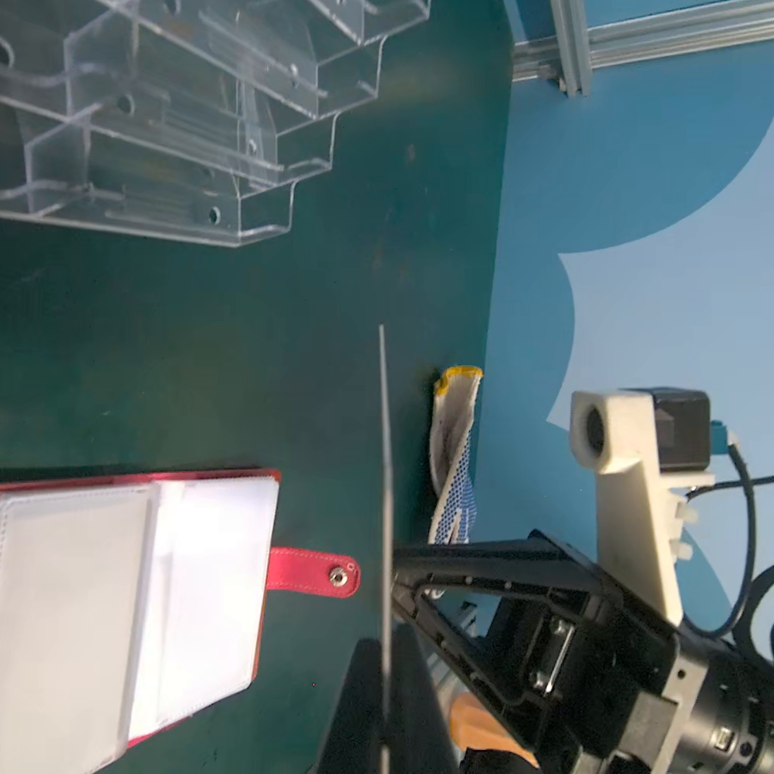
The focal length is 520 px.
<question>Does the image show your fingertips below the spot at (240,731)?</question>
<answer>No.</answer>
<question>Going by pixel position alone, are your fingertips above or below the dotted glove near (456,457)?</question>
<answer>The fingertips appear below the dotted glove near (456,457) in the 2D image.</answer>
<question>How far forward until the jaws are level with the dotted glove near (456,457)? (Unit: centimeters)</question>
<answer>About 30.7 centimeters along the axis.</answer>
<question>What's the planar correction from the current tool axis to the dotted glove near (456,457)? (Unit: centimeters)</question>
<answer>Go 6.7 centimeters right and 20.9 centimeters down.</answer>
